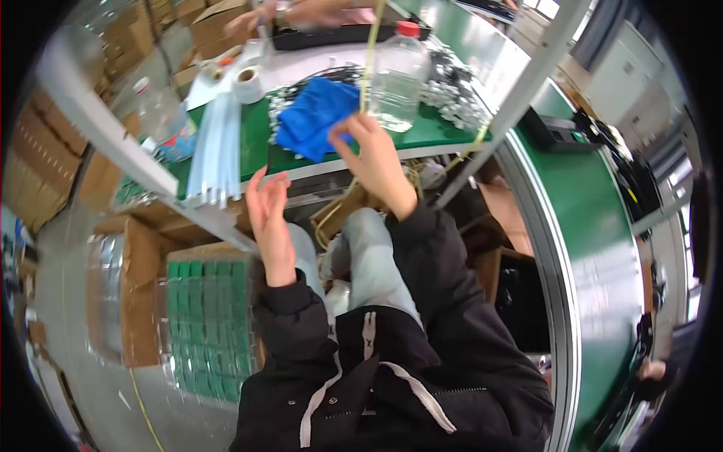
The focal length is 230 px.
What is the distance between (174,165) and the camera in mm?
400

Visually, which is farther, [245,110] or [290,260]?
[245,110]

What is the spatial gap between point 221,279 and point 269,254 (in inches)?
26.45

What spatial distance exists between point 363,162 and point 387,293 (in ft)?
1.13

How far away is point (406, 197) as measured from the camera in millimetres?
299

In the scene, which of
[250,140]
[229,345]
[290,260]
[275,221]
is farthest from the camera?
[229,345]

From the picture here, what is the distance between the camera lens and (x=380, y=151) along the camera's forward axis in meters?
0.28

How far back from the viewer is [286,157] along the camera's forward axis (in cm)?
41.1

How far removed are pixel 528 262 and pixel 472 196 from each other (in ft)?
2.17

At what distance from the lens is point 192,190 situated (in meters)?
0.37

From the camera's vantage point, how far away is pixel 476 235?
99.3cm

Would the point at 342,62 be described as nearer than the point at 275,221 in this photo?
No

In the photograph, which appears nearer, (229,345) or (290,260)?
(290,260)

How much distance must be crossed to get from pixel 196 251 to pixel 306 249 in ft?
1.99

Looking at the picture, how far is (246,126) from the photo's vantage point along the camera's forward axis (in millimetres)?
439

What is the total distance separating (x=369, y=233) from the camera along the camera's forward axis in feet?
1.92

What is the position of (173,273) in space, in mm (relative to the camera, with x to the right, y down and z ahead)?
(-796, 208, 767)

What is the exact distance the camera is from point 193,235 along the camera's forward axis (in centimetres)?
113.1

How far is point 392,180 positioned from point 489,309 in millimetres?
238

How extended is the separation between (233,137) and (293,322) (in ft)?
1.26

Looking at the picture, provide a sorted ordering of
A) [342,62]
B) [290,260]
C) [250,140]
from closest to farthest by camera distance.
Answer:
[290,260]
[250,140]
[342,62]

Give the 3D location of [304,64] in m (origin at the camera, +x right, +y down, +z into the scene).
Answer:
(-0.133, -0.423, 0.490)

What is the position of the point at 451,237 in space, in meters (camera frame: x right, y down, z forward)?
(0.133, 0.017, 0.300)
